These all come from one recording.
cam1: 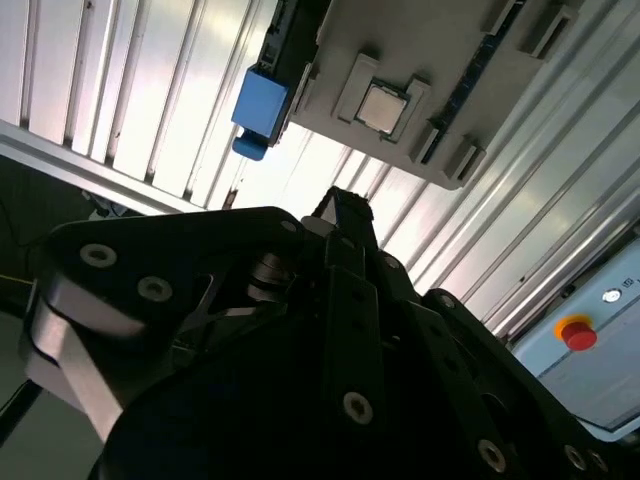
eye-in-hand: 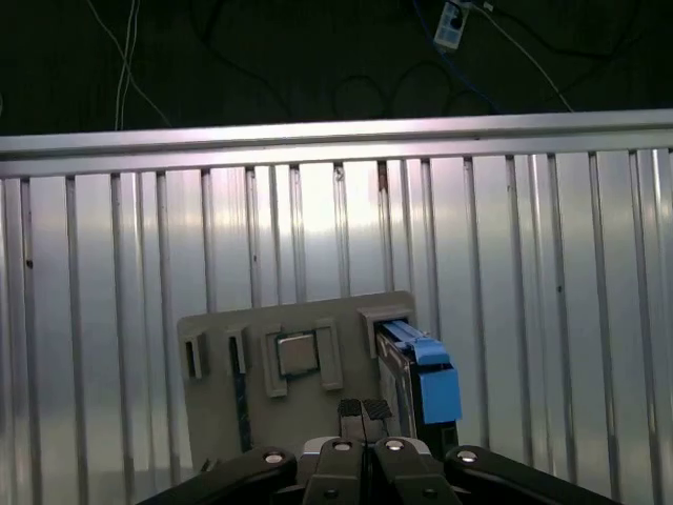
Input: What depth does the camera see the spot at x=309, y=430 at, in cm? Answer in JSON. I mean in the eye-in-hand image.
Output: {"answer_cm": 36.3}
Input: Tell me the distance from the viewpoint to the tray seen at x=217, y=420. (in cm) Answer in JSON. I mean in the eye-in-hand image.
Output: {"answer_cm": 36.0}
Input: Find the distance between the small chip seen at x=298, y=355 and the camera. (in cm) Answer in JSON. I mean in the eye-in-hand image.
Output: {"answer_cm": 35.6}
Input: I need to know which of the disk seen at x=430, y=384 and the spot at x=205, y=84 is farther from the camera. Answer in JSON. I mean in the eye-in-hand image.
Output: {"answer": "spot at x=205, y=84"}
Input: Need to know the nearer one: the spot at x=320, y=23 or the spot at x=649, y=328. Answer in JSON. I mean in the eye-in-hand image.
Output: {"answer": "spot at x=649, y=328"}
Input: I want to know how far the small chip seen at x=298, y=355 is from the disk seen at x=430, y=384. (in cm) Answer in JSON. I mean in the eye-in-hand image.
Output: {"answer_cm": 16.2}
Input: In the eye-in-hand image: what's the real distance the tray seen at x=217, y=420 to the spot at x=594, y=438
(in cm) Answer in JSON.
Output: {"answer_cm": 34.5}
